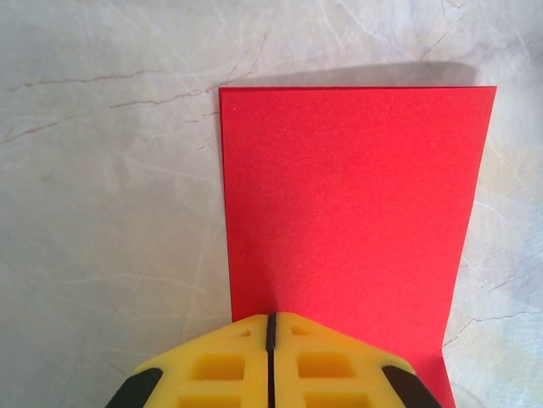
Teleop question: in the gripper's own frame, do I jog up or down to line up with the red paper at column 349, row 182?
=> Up.
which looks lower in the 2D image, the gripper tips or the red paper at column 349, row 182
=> The gripper tips.
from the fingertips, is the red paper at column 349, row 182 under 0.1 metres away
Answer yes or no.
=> Yes.
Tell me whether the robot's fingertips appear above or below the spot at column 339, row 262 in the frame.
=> Below.
